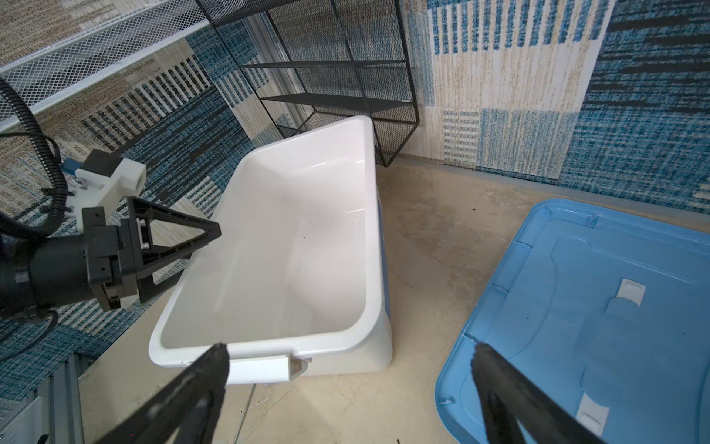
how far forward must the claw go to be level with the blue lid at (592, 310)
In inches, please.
5.7 in
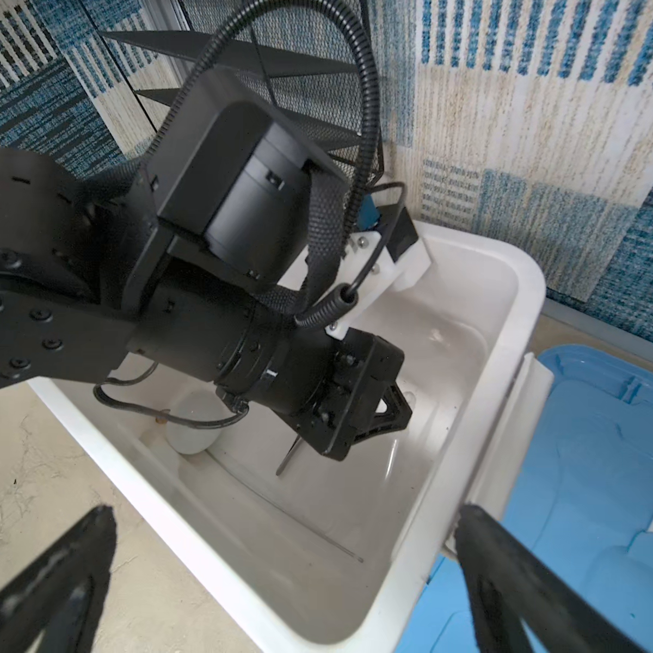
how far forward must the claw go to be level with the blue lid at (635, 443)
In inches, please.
6.2 in
